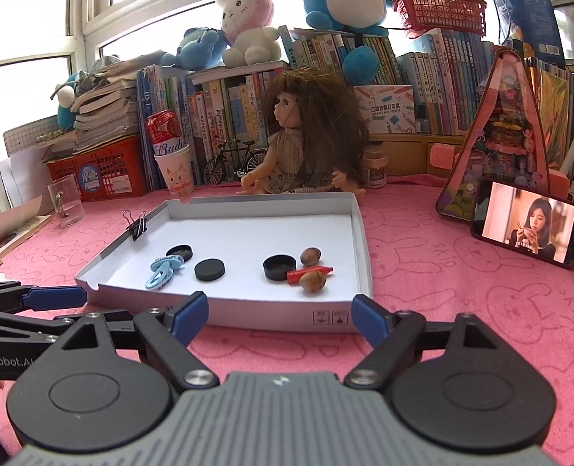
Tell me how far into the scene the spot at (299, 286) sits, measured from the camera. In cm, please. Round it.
~27 cm.
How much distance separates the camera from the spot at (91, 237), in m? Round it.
~0.43 m.
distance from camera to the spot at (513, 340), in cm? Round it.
~17 cm.
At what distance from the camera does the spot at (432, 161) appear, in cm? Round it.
~38 cm.
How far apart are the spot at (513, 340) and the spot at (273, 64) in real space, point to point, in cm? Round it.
~58 cm.
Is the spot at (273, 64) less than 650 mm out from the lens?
Yes.
